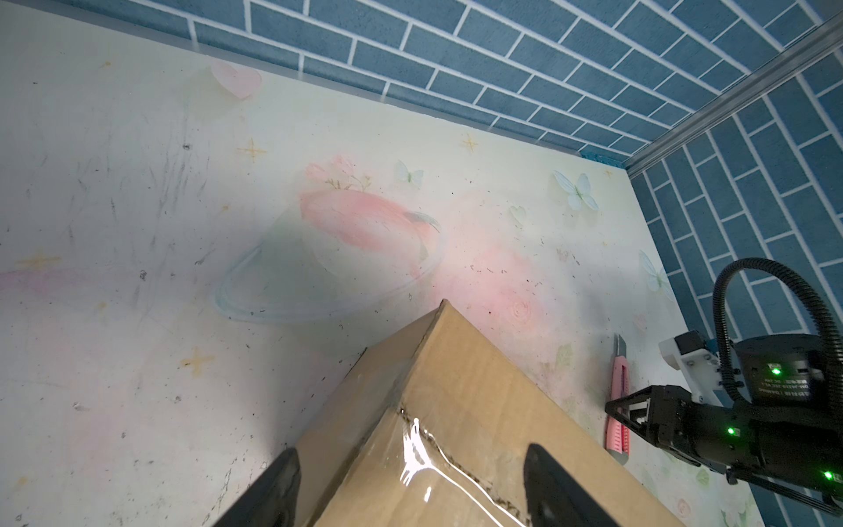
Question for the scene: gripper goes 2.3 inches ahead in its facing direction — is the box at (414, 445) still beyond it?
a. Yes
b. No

b. No

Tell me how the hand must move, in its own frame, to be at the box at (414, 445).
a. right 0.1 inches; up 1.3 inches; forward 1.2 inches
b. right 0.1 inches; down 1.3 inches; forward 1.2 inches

b. right 0.1 inches; down 1.3 inches; forward 1.2 inches

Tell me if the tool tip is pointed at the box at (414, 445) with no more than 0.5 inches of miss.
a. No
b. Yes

a. No

